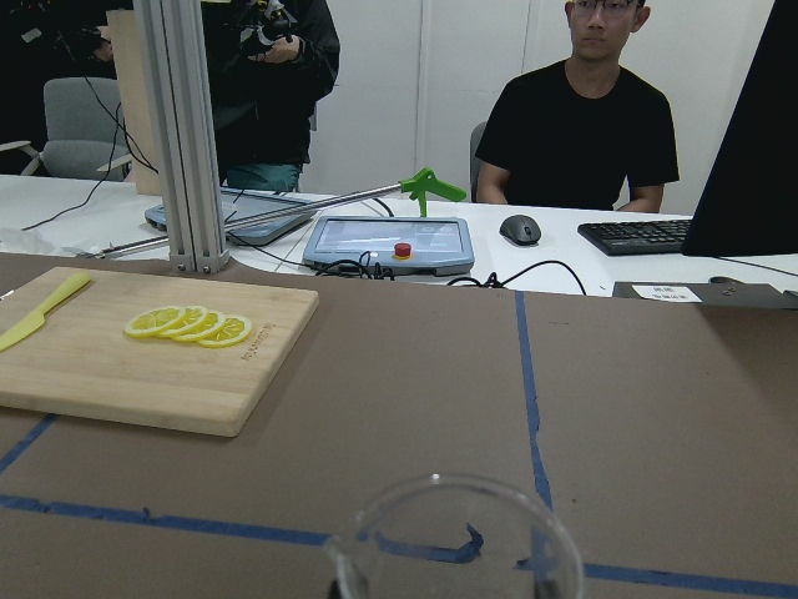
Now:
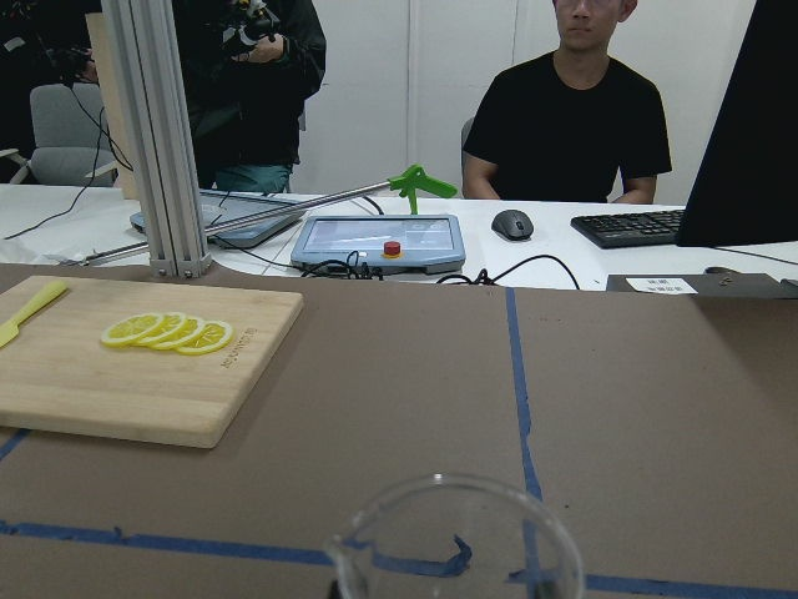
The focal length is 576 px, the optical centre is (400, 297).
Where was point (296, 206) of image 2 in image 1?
[307, 206]
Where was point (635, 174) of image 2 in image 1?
[642, 182]
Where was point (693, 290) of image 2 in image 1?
[698, 298]
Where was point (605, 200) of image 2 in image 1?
[611, 207]
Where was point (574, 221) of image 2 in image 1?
[581, 228]
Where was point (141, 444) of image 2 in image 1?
[165, 431]
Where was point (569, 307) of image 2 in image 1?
[577, 312]
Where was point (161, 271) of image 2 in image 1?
[180, 266]
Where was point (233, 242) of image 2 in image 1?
[246, 240]
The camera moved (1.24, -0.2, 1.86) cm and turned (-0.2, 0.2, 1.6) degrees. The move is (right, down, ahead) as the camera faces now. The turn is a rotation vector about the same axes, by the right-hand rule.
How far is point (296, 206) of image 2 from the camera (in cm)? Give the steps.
In image 1: (307, 206)
Lens distortion: small
Corrected for the turn = (307, 206) rotated by (0.2, -0.2, -1.6) degrees = (302, 207)
Shift in x = 302 − 296 = 6 px, too small to triangulate
Estimated depth ≈ 108.0 cm
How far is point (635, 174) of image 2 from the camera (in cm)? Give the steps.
In image 1: (642, 182)
Lens distortion: small
Corrected for the turn = (642, 182) rotated by (0.2, -0.2, -1.6) degrees = (636, 173)
Shift in x = 636 − 635 = 1 px, too small to triangulate
Estimated depth ≈ 153.8 cm
